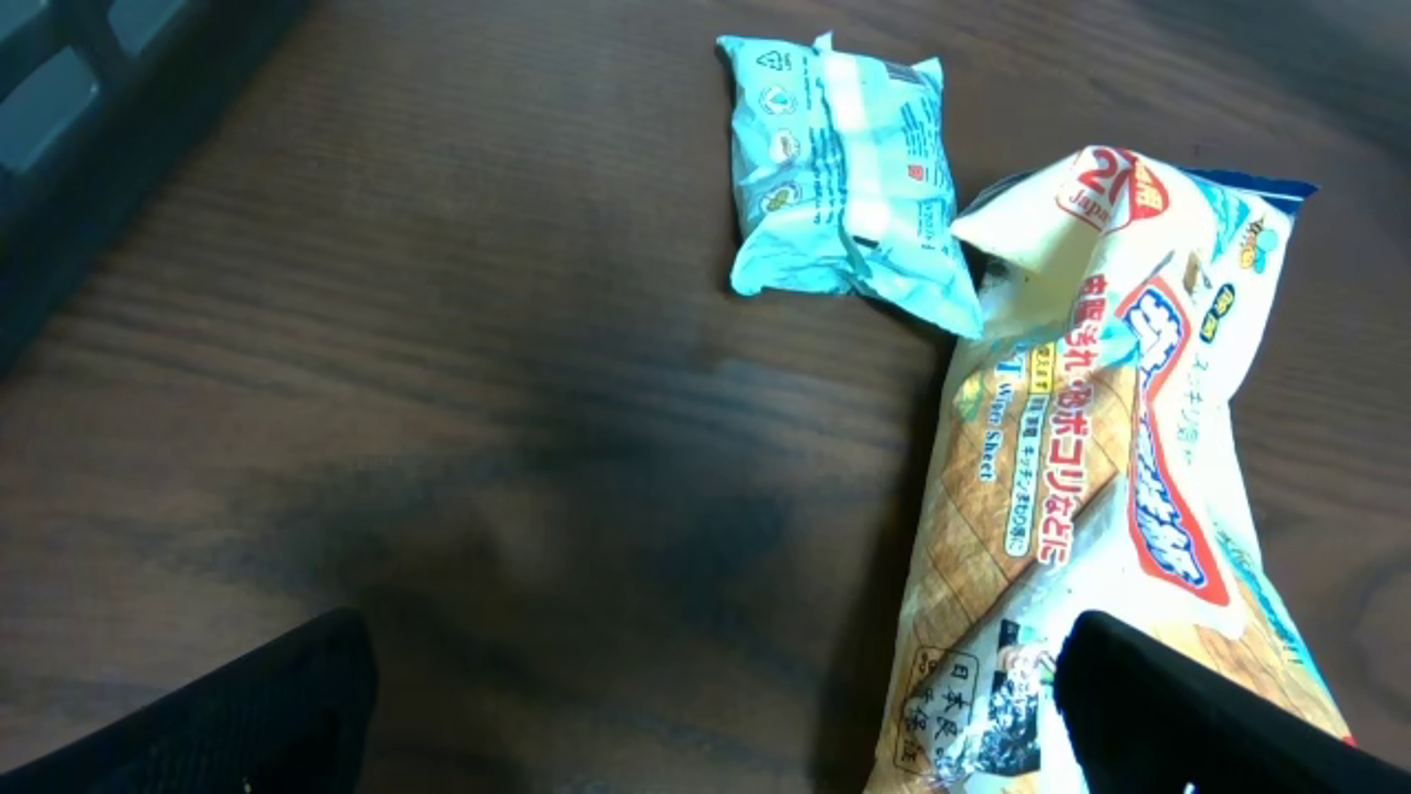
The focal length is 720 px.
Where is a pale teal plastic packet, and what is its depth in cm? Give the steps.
Pixel: (845, 188)
Endpoints: (734, 193), (950, 181)
Apparent size = sqrt((950 - 734)^2 + (193 - 181)^2) = 216 px
Real size ≈ 6.8 cm
Distance from the camera = focal length * real size / apparent size = 720 * 6.8 / 216 = 22.7 cm
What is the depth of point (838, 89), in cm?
24.1
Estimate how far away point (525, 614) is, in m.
0.178
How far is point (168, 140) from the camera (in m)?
0.195
